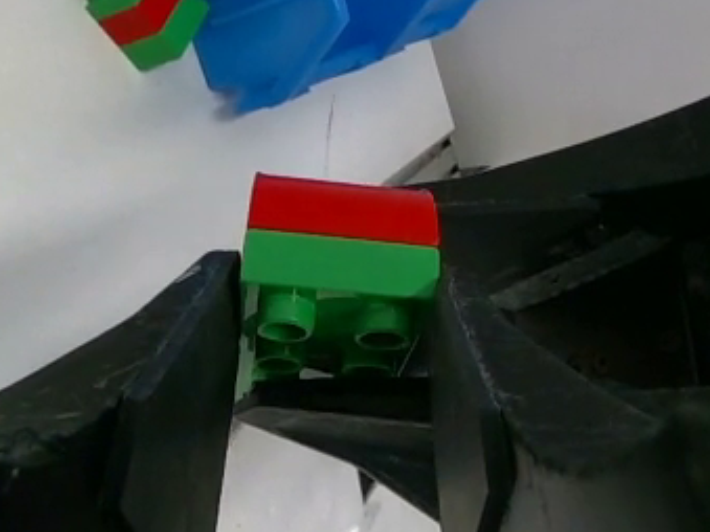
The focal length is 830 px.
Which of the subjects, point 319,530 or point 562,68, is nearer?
point 319,530

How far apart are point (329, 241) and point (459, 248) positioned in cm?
4.9

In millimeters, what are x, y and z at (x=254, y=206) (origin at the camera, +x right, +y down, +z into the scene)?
(-16, -10, 135)

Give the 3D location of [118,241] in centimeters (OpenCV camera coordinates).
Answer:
(-12.4, -1.3, 43.5)

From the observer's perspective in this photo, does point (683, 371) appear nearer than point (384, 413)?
No

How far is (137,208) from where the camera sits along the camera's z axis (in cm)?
44.9

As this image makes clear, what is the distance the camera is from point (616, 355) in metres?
0.18

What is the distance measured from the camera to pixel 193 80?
1.630ft

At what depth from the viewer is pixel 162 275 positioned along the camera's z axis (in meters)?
0.46

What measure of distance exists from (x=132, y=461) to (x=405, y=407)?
7.3cm

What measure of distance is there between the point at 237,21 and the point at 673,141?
0.36 m

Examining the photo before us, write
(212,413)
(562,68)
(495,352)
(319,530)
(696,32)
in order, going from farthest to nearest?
(562,68), (696,32), (319,530), (212,413), (495,352)

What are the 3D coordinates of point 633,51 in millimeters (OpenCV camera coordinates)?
(267, -205, 766)

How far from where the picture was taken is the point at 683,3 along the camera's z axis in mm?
728

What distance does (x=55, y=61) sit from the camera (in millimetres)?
408

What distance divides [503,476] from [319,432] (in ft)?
0.30

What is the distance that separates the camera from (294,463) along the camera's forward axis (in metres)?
0.54

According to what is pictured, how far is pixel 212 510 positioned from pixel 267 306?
1.25 inches

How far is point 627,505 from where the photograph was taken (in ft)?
0.15

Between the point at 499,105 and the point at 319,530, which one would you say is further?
the point at 499,105

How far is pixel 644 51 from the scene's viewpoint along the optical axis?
29.95 inches

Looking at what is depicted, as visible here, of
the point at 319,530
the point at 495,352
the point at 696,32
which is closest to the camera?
the point at 495,352

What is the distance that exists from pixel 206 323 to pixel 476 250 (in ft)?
0.25
